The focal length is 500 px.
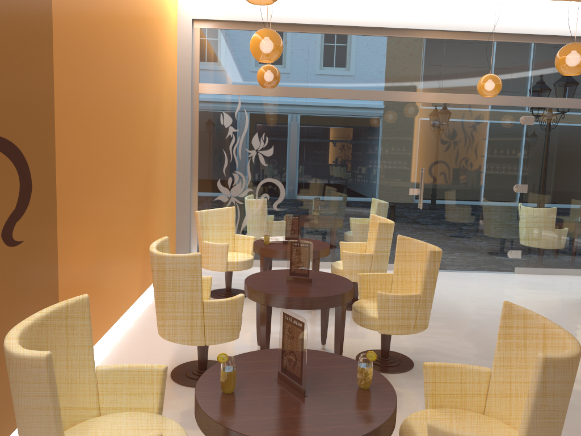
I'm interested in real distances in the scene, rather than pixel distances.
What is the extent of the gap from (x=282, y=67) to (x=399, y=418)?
527 cm

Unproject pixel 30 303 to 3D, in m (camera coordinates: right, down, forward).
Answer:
(-1.52, 0.50, 2.96)

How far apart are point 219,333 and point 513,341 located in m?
1.93

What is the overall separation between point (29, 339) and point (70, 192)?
66.9 inches

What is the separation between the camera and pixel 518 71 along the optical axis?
7.30 metres

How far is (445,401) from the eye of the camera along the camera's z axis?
2.51m

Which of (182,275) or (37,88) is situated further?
(182,275)

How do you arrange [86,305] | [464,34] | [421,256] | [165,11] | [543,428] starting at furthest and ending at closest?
[464,34]
[165,11]
[421,256]
[86,305]
[543,428]

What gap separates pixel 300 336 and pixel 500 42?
6.64 meters

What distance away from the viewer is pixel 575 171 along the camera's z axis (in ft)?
24.6

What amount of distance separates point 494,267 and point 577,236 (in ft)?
4.39

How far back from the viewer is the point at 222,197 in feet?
24.3

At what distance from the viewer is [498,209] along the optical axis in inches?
297

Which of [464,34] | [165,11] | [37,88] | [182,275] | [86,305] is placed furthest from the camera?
[464,34]

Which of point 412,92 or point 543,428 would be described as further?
point 412,92

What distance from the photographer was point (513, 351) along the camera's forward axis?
2.38m

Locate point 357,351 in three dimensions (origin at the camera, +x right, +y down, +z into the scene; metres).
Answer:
(0.58, 1.17, 4.39)

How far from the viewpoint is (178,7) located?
695 cm

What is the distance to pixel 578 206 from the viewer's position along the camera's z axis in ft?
24.9

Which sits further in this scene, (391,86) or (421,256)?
(391,86)

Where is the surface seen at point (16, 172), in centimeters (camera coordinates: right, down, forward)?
(-149, -25, 274)

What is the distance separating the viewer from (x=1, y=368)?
2.66 meters

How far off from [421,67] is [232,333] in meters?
5.26
